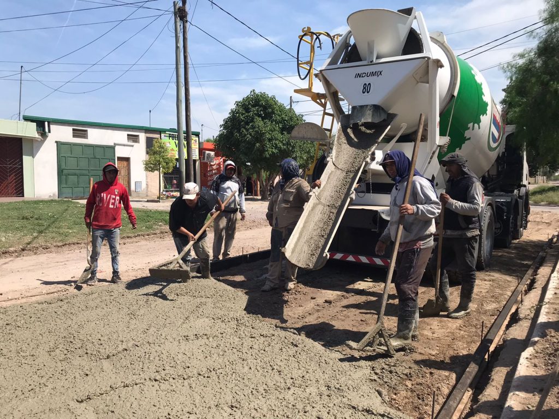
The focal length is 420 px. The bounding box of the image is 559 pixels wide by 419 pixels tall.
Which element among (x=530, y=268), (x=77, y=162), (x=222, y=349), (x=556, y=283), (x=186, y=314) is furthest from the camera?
(x=77, y=162)

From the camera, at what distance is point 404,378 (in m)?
3.49

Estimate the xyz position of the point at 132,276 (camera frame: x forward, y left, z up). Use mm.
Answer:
(6848, 2381, -1086)

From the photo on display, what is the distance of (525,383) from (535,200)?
2858 centimetres

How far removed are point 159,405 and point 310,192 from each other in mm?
3319

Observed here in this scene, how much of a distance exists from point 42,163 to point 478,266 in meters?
19.8

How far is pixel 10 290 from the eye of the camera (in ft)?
19.8

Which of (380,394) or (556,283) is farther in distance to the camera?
(556,283)

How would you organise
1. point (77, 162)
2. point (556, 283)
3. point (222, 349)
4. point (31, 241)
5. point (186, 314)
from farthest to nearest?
point (77, 162) > point (31, 241) > point (556, 283) > point (186, 314) > point (222, 349)

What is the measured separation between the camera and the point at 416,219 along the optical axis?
4043mm

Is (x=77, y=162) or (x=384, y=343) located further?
(x=77, y=162)

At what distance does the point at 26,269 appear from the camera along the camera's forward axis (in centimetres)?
738

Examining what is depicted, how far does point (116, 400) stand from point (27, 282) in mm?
4492

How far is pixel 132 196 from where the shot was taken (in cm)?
2320

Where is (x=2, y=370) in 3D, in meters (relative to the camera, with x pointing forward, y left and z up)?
(3.34, 2.19, -1.28)

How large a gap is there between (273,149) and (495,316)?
16288 millimetres

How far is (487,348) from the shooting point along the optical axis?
3908mm

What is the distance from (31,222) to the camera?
35.4ft

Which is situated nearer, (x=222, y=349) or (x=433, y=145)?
(x=222, y=349)

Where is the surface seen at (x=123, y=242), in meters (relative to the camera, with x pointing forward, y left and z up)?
(10.16, 3.76, -0.80)

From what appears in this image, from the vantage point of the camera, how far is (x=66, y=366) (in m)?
3.40

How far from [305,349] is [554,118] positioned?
7546 millimetres

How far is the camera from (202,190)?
6.20 metres
